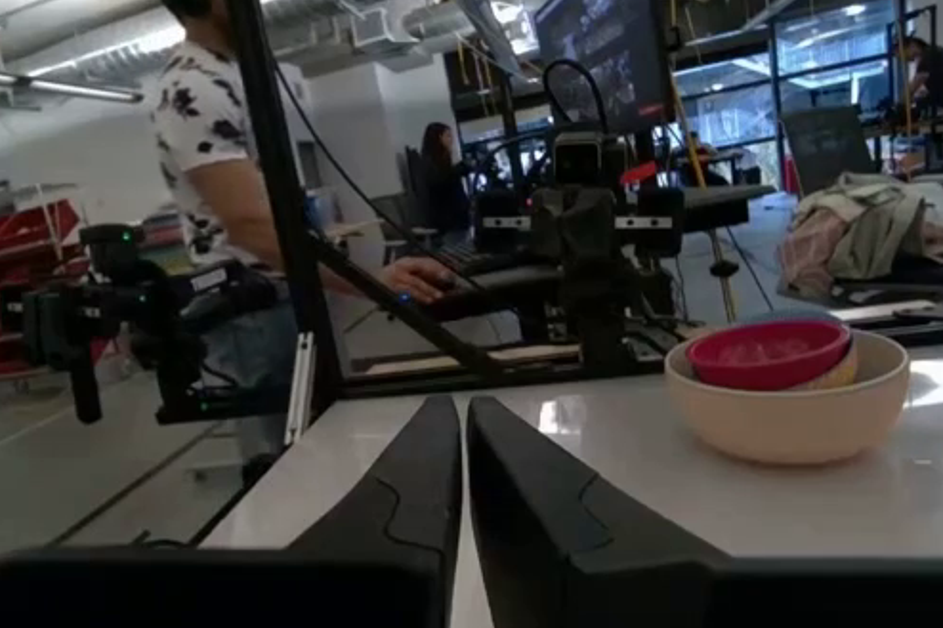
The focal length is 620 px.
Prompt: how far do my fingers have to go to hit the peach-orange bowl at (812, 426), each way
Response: 281 millimeters to the right, 170 millimeters down and 284 millimeters forward in the hand's frame.

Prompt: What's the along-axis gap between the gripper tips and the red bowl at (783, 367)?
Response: About 318 millimeters.

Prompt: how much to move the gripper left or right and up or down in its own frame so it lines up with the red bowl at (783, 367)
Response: To center the red bowl at (783, 367) on the tool axis, the gripper moves 273 millimeters to the right and 140 millimeters down.

